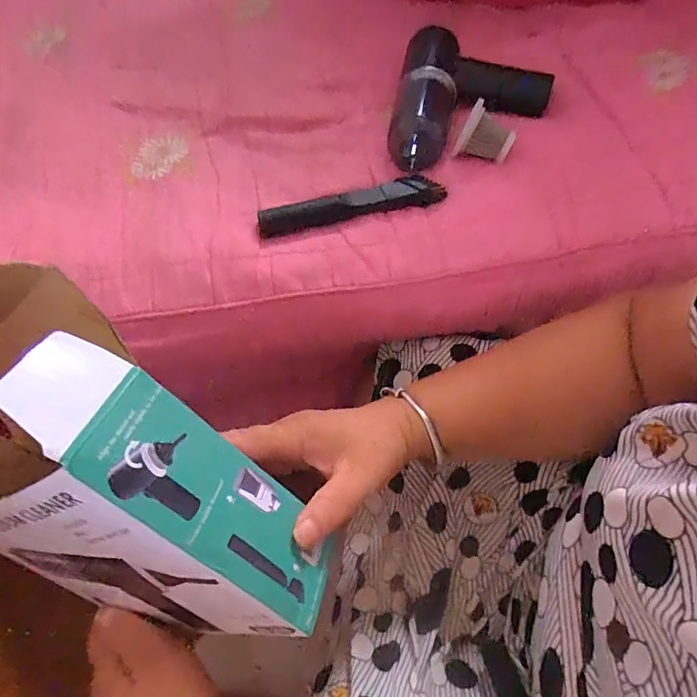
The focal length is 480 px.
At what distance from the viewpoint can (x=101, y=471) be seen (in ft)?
0.654

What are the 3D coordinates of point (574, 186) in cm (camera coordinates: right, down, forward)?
(20.6, -14.8, 43.9)

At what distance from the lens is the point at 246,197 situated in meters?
0.435

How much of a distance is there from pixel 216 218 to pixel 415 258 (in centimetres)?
17.4

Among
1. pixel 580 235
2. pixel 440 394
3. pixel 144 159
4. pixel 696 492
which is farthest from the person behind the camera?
pixel 144 159

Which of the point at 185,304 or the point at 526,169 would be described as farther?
the point at 526,169

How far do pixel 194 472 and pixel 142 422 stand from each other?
35mm

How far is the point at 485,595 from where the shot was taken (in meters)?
0.392

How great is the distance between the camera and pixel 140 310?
0.370m

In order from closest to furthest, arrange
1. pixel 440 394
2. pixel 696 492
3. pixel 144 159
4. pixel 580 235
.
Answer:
pixel 696 492
pixel 440 394
pixel 580 235
pixel 144 159

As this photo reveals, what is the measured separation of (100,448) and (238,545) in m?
0.083

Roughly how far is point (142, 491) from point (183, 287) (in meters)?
0.205

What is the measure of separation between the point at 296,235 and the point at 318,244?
2.0 centimetres

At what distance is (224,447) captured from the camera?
0.253 meters

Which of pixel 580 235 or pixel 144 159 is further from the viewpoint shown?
pixel 144 159

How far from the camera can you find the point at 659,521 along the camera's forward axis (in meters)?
0.223

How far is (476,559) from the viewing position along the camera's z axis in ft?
1.326

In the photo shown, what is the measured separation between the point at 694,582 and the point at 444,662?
214 mm

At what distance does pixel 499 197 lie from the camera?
43.3 centimetres

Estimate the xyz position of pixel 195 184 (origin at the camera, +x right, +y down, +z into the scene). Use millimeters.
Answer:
(-140, -150, 440)

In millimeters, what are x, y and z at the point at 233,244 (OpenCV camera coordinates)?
(-95, -86, 396)

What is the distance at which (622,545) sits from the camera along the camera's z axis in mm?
241

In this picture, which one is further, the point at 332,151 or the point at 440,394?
the point at 332,151
